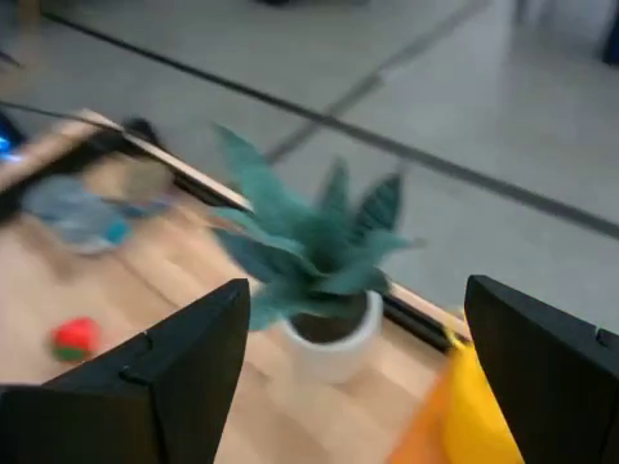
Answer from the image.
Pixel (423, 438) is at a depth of 370 mm.
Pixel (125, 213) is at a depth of 623 mm.
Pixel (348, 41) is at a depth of 2805 mm.
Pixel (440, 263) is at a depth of 1501 mm.
